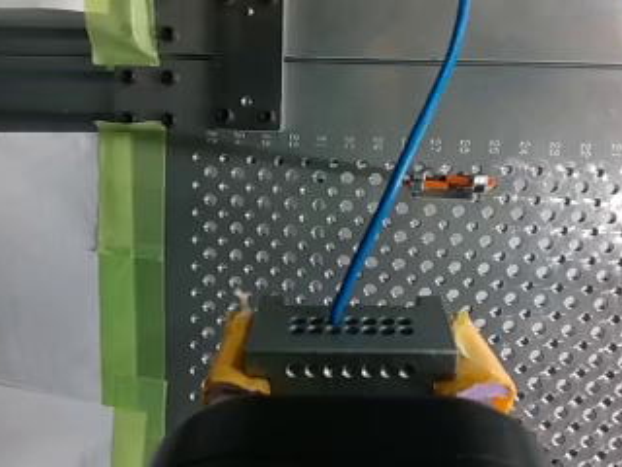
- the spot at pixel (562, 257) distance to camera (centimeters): 40.1
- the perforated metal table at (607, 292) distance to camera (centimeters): 39.6
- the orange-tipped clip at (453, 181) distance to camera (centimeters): 25.0
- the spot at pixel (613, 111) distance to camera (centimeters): 38.5
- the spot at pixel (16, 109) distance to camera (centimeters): 45.8
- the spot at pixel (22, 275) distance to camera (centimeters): 46.5
